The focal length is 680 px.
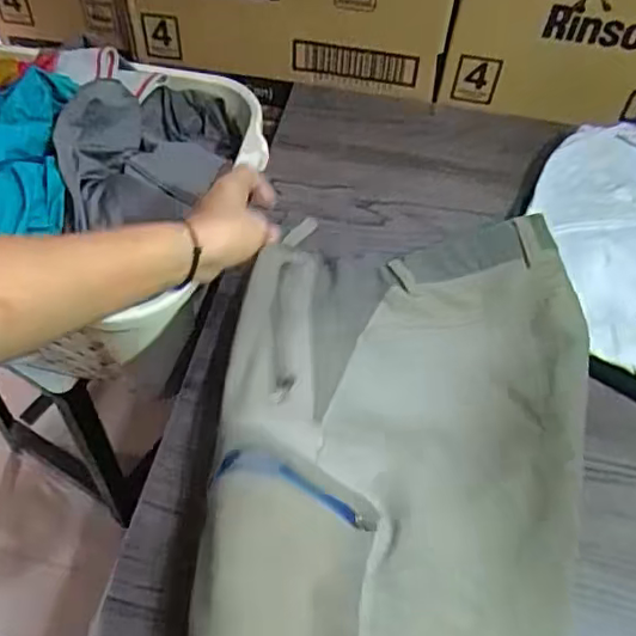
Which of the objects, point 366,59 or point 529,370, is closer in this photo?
point 529,370

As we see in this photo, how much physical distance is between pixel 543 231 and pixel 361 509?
308 millimetres

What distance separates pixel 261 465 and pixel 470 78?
57.6 centimetres

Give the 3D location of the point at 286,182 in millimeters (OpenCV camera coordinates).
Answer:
(-36, -151, 752)

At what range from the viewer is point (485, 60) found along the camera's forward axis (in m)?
0.789

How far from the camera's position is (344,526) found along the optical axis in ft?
1.507

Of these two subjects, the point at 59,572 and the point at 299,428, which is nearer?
the point at 299,428

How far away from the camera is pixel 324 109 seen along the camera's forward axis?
854 mm

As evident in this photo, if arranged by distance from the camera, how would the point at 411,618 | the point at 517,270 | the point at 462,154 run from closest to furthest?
the point at 411,618 → the point at 517,270 → the point at 462,154

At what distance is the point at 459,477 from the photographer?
0.542 metres

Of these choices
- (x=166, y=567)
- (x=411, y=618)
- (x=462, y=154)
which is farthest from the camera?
(x=462, y=154)

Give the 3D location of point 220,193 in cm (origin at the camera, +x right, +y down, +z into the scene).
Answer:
(-7.5, -9.6, 51.7)

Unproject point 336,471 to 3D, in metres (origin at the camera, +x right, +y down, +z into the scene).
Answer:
(0.012, 0.108, 0.489)

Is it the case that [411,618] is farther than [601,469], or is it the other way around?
[601,469]

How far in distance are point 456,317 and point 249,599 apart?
0.324 meters

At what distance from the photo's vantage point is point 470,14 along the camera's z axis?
2.461 feet

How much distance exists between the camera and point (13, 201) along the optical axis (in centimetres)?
66.6

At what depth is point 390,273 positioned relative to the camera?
24.17 inches

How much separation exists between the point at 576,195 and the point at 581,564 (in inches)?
14.37

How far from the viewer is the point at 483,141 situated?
799 mm

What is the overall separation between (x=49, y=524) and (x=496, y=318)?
101.1cm

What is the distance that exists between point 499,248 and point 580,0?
29.2 cm

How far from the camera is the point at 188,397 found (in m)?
0.582
